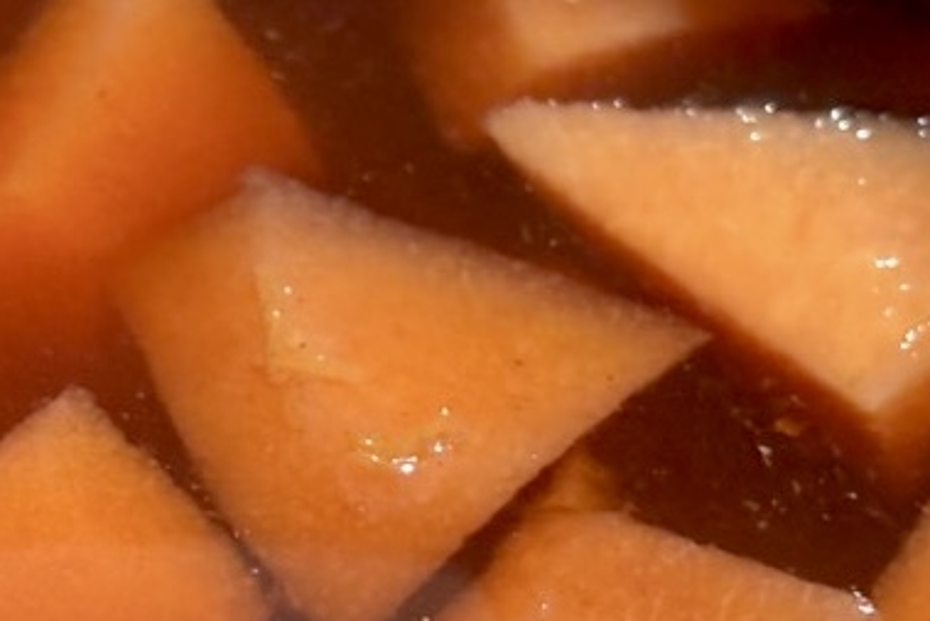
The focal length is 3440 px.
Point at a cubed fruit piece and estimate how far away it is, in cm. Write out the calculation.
Location: (371, 384)
Edges: (146, 354), (690, 349)
Span in the image = sqrt((690 - 146)^2 + (354 - 349)^2) = 544 px
Real span: about 3.1 cm
Distance = focal length * real span / span in the image = 3440 * 3.1 / 544 = 19.6 cm
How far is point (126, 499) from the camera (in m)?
0.20
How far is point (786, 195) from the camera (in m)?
0.20
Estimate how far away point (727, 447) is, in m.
0.20
